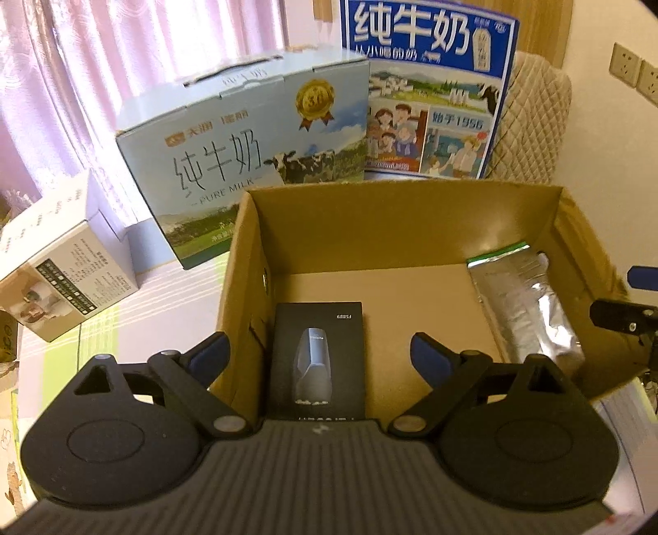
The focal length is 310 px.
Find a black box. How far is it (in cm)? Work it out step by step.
Location: (318, 361)
Edges: (271, 361), (364, 360)
Span in the image = √((364 - 271)² + (361 - 360)²) = 93 px
True span ≈ 7.8 cm
Distance = focal length × true span / span in the image = 310 × 7.8 / 93 = 26.0 cm
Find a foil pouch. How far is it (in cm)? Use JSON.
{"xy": [529, 322], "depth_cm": 25.5}
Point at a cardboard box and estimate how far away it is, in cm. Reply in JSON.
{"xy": [279, 117], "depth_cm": 28.9}
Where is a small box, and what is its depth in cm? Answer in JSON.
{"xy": [65, 257], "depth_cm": 25.3}
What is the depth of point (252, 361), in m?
0.23
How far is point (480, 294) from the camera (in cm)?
31.8
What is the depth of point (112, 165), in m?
1.02
